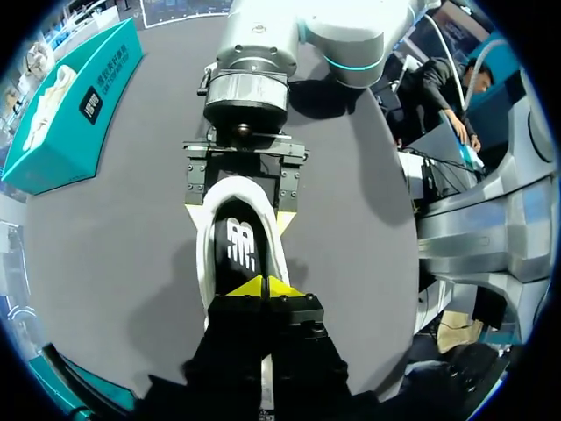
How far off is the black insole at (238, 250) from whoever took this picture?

7.7 inches.

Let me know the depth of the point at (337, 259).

10.3 inches.

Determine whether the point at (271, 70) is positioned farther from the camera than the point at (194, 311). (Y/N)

N.

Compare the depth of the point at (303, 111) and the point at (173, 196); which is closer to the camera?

The point at (173, 196).

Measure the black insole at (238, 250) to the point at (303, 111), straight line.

10.4 inches.

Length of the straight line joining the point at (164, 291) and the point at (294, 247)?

7.6 inches.

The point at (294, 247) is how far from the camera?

9.9 inches.

